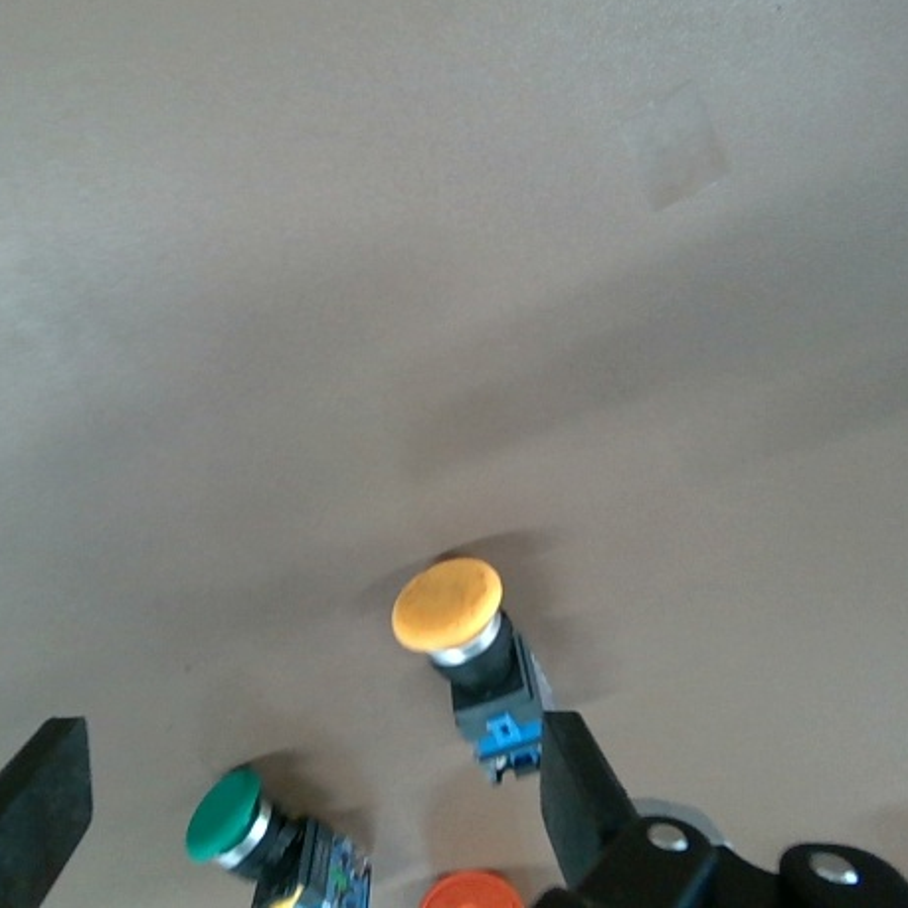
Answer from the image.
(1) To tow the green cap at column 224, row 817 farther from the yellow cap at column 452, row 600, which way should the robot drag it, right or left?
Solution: left
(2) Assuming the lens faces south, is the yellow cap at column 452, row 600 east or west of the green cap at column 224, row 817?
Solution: west
